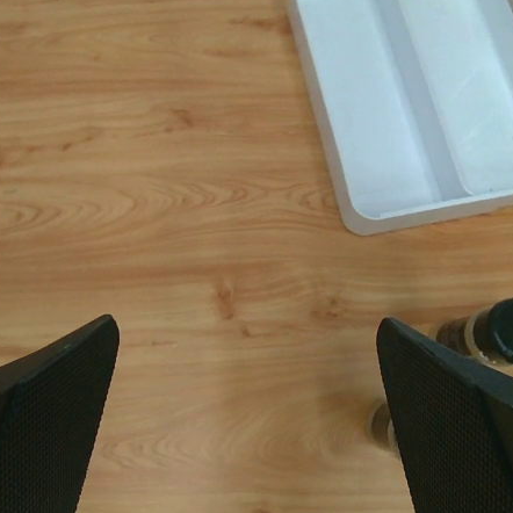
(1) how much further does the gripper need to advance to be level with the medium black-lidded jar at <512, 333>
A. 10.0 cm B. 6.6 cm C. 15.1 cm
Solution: B.
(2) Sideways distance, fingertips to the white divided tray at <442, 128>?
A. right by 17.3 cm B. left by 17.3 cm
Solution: A.
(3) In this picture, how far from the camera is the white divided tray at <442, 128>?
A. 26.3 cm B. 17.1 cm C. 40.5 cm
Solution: C.
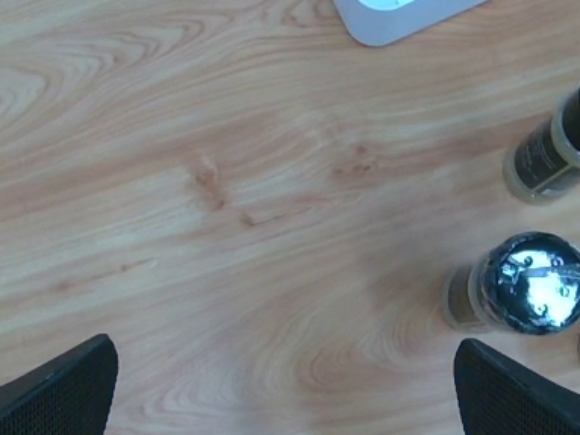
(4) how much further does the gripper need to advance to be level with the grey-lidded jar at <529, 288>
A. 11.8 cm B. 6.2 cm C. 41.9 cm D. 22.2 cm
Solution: B.
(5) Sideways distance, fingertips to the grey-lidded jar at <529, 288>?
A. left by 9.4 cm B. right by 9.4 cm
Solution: B.
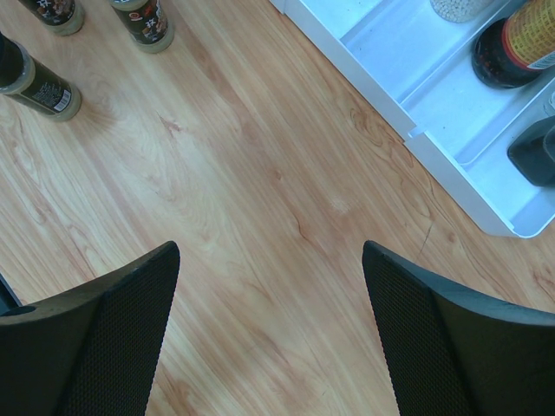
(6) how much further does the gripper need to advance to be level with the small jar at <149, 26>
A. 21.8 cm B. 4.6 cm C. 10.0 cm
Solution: A.
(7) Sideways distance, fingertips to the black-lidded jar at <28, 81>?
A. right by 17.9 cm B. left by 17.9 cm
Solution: B.
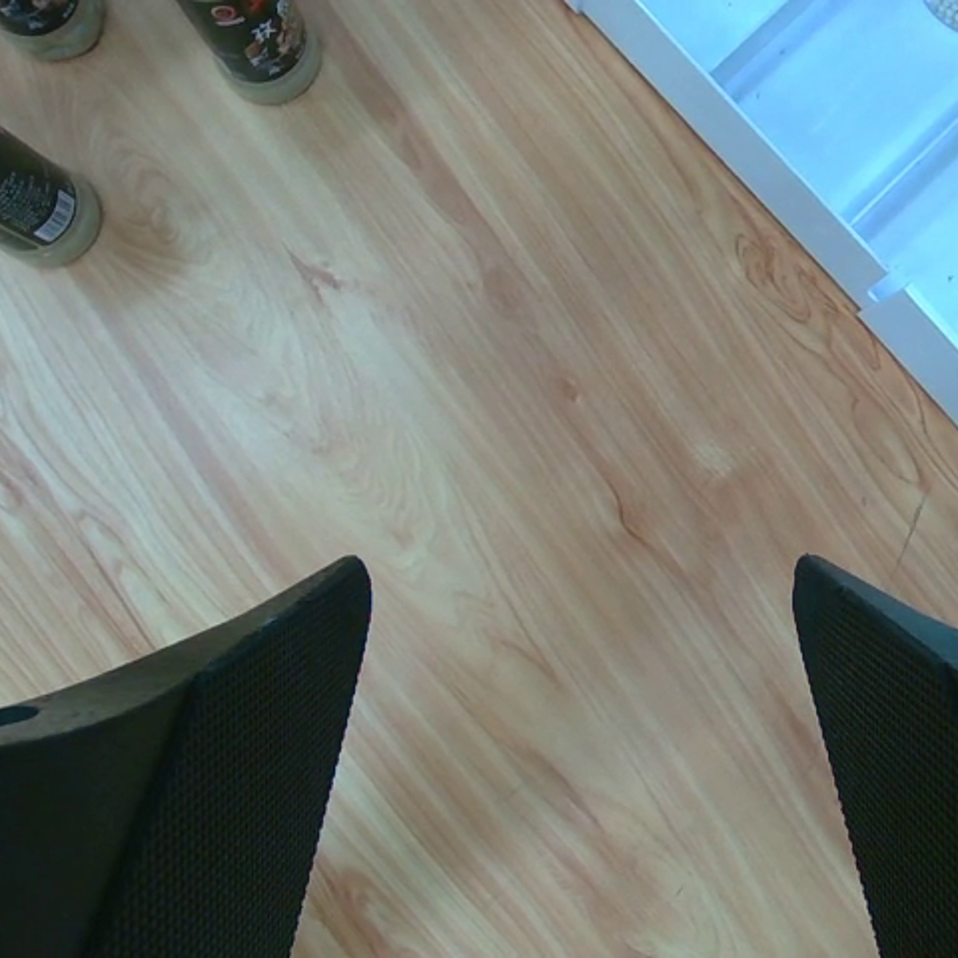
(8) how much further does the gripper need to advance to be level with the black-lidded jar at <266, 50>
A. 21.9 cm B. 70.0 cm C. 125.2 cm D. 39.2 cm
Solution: A.
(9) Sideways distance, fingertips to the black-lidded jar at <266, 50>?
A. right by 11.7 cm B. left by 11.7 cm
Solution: B.
